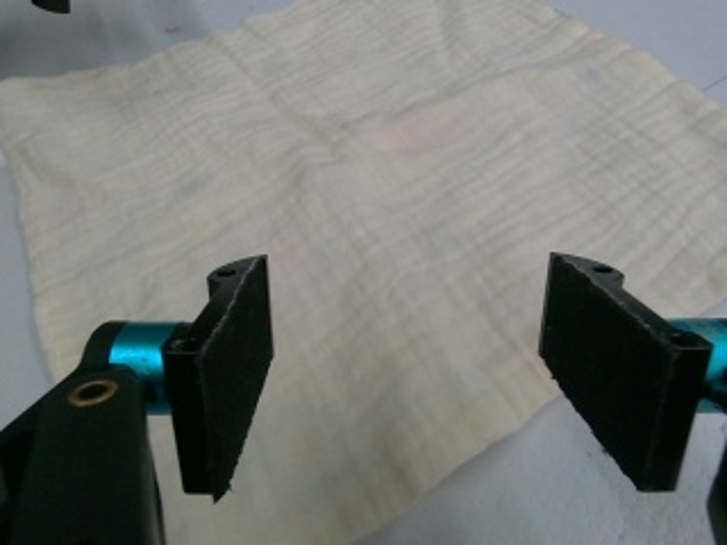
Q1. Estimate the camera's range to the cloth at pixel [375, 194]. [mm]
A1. I'd say 211 mm.

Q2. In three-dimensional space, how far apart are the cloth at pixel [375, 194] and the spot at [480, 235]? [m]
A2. Roughly 0.048 m.

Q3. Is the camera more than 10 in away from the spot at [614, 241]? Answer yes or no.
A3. No

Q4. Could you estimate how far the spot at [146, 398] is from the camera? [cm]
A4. 7.3 cm, roughly.

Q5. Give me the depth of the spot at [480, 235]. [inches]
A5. 7.6 in from the camera.

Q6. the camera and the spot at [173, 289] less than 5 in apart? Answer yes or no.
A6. No

